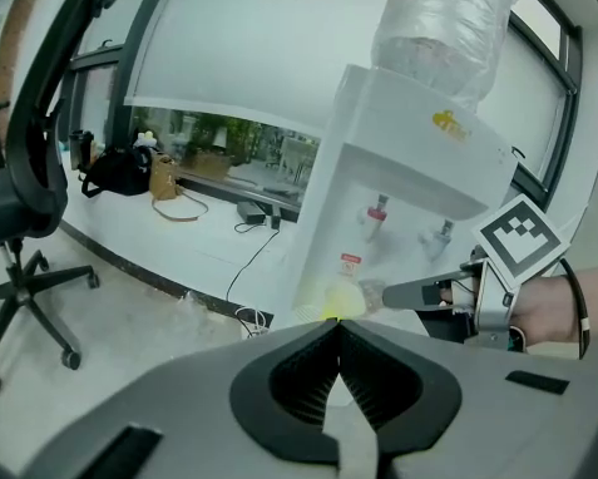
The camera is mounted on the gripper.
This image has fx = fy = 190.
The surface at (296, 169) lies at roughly 933 millimeters from the camera.
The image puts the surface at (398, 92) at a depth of 166 millimeters.
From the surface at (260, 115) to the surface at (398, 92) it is 775 millimeters.
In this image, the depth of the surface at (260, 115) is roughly 772 millimeters.
